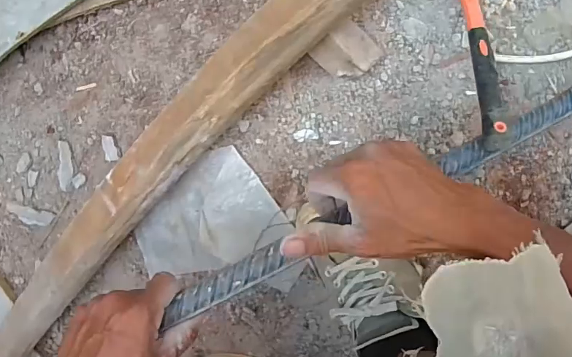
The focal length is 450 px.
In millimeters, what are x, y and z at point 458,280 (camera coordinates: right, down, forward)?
(73, 43, 178)

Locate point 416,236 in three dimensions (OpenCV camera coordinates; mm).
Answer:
(91, 39, 304)

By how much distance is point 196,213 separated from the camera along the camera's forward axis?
0.55 m

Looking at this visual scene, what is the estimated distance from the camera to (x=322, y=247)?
311 mm

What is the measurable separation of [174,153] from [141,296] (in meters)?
0.19

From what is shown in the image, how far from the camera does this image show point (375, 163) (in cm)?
31.0

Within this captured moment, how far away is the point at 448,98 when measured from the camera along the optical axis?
491mm

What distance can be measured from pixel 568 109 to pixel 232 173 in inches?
14.86

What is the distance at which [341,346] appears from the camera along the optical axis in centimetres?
57.8

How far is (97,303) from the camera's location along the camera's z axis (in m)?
0.32

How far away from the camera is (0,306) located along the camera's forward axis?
599 mm

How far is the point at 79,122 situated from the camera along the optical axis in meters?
0.56

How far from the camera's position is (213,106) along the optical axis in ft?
1.46

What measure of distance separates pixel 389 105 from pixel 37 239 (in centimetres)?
53.8

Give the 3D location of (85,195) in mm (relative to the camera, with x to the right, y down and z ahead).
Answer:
(-277, 17, 578)
